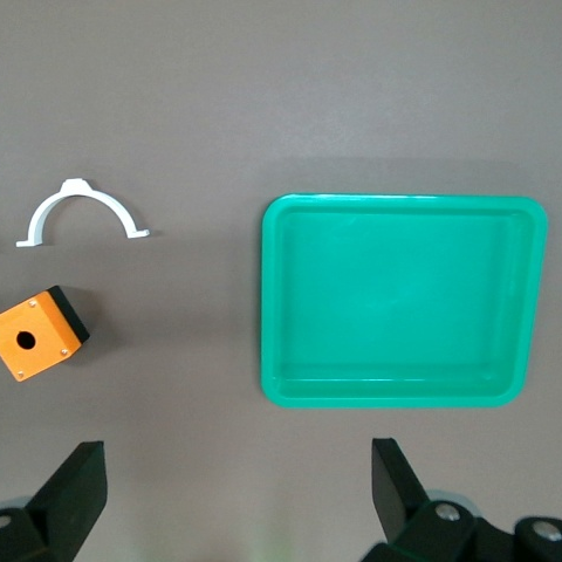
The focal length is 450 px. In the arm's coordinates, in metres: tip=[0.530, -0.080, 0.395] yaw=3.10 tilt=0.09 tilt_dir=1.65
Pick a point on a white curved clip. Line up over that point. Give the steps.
White curved clip: at (74, 187)
Going straight down, the gripper lands at: (252, 265)
Offset right in the image ≈ -0.200 m
Offset up in the image ≈ 0.097 m
Image right, in the arm's axes = (cos(yaw), sin(yaw)) = (cos(3.10), sin(3.10)) = (-0.999, 0.042)
Image up, in the arm's axes = (-sin(yaw), cos(yaw)) = (-0.042, -0.999)
Move = offset right × image right + offset up × image up = -0.200 × (-0.999, 0.042) + 0.097 × (-0.042, -0.999) = (0.196, -0.105) m
Target = tip + move = (0.530, -0.080) + (0.196, -0.105) = (0.726, -0.185) m
Length of the move = √(0.196² + (-0.105)²) = 0.222 m
Lined up to begin with (within 0.02 m)? 0.222 ≥ 0.02, so no
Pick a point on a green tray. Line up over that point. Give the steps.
Green tray: at (399, 303)
Going straight down, the gripper lands at: (252, 265)
Offset right in the image ≈ 0.182 m
Offset up in the image ≈ -0.051 m
Image right, in the arm's axes = (cos(yaw), sin(yaw)) = (cos(3.10), sin(3.10)) = (-0.999, 0.042)
Image up, in the arm's axes = (-sin(yaw), cos(yaw)) = (-0.042, -0.999)
Move = offset right × image right + offset up × image up = 0.182 × (-0.999, 0.042) + (-0.051) × (-0.042, -0.999) = (-0.180, 0.059) m
Target = tip + move = (0.530, -0.080) + (-0.180, 0.059) = (0.350, -0.021) m
Length of the move = √((-0.180)² + 0.059²) = 0.189 m
Lined up to begin with (within 0.02 m)? 0.189 ≥ 0.02, so no
